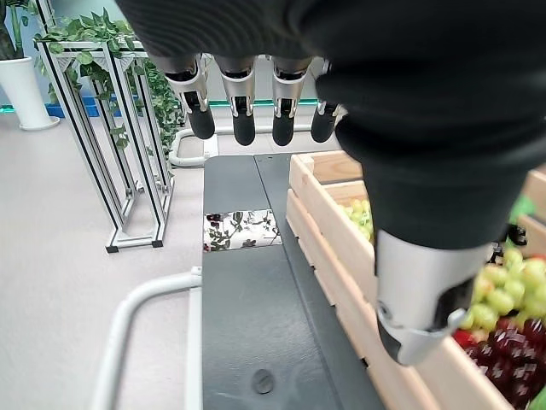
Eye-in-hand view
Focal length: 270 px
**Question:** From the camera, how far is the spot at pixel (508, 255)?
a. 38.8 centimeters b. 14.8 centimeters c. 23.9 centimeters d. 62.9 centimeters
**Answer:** a

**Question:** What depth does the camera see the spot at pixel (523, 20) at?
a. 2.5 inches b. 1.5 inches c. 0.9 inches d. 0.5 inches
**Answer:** b

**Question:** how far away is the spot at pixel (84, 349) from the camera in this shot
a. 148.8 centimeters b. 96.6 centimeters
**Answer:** b

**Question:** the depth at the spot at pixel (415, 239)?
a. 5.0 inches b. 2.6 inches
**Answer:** b

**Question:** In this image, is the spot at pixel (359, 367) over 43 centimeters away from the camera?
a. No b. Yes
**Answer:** a

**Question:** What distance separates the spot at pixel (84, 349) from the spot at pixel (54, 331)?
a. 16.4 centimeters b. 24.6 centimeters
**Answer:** a

